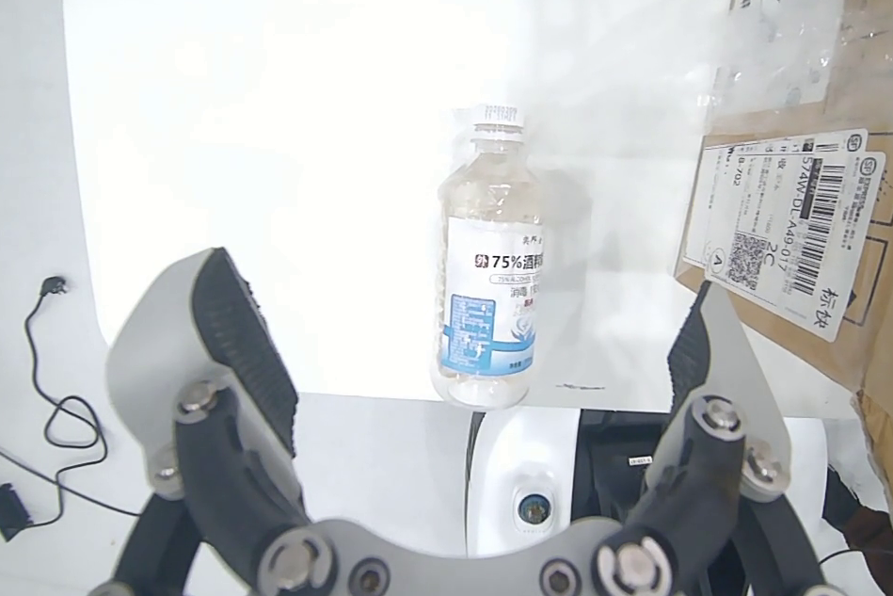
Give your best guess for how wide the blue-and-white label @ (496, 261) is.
5.1 cm
